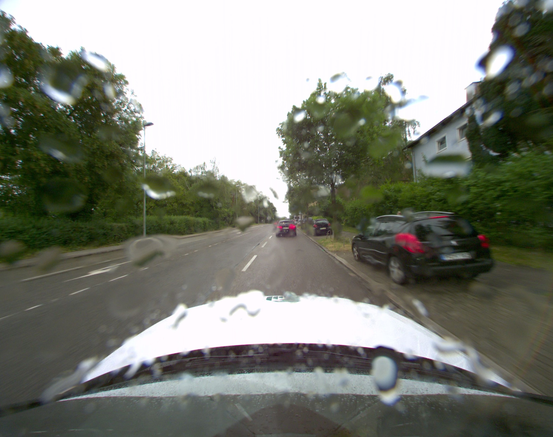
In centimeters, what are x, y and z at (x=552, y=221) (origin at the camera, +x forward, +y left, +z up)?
(561, -737, -10)

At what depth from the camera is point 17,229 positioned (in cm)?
1047

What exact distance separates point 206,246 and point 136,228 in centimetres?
1066

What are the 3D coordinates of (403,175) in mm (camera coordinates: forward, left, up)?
(23204, -13756, 4615)

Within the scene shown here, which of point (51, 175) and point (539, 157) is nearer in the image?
point (539, 157)

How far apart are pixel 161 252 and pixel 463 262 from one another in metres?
12.6

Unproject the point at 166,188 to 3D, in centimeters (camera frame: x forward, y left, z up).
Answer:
(4816, 2658, 659)

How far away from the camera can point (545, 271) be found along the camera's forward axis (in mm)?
4579

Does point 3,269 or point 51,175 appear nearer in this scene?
point 3,269

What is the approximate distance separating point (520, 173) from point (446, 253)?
4.76 meters

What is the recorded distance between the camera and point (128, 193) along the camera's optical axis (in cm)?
1862

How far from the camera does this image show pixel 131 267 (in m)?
7.20

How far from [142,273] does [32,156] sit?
34.2 feet

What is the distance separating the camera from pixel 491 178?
6.71 m

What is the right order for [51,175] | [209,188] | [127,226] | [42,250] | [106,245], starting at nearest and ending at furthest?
[51,175], [42,250], [106,245], [127,226], [209,188]

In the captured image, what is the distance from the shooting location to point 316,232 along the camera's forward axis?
1777 centimetres

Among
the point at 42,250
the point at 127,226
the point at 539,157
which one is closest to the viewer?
the point at 539,157

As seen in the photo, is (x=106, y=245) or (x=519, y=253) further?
(x=106, y=245)

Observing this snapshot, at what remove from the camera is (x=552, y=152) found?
5.68 meters

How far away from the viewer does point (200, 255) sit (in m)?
9.14

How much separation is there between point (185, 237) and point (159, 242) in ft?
19.8

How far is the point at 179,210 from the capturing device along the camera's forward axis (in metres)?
47.9

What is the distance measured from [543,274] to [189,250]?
12577 mm
